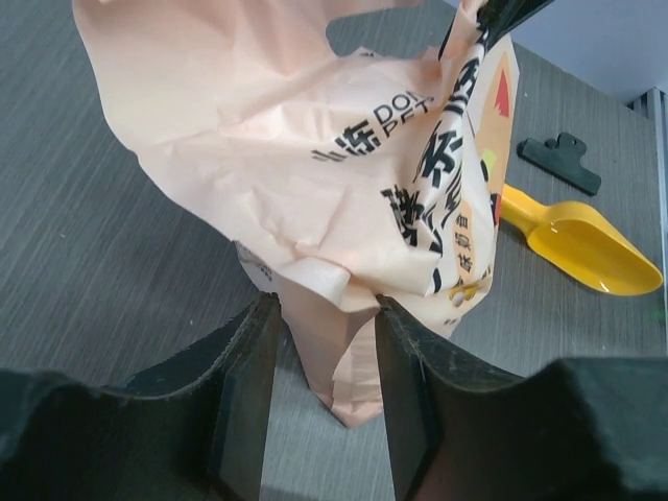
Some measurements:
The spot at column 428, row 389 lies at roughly 71 millimeters from the camera.
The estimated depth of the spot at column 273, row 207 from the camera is 122 millimeters.
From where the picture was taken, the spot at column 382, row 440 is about 288 millimeters away.
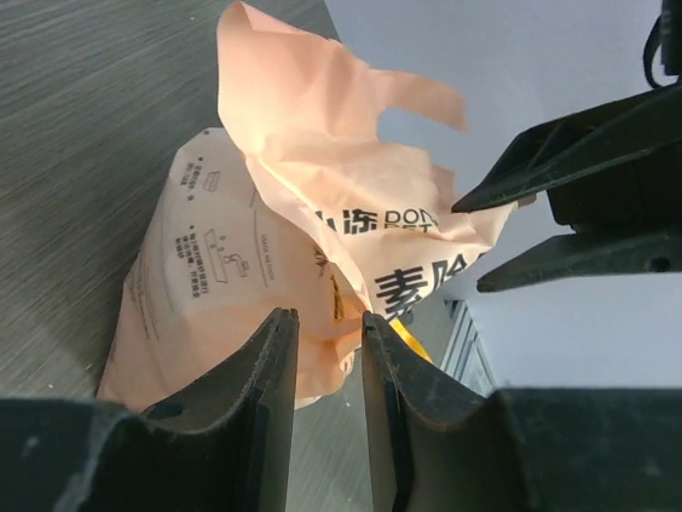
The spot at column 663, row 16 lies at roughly 262 millimeters from the camera.
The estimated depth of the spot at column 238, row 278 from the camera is 209 millimeters.
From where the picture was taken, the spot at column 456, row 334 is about 728 millimeters away.
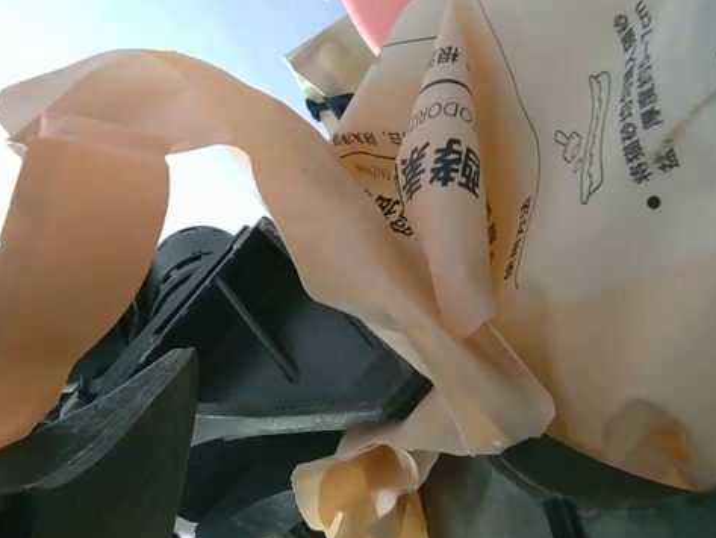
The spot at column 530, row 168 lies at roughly 109 millimeters from the camera.
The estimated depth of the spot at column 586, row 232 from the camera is 96 millimeters.
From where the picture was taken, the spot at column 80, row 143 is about 105 millimeters away.
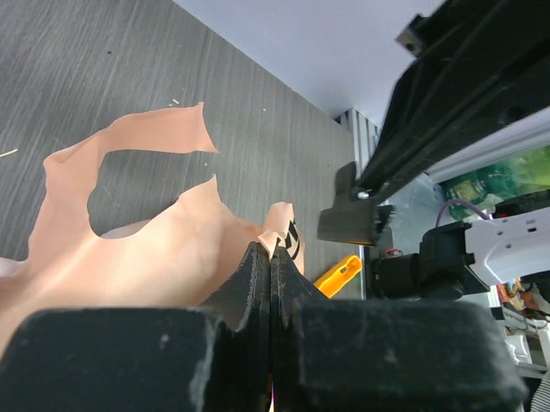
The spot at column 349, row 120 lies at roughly 614 millimeters from the camera.
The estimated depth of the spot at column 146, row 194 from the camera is 302 millimeters.
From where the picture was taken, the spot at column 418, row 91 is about 184 millimeters away.
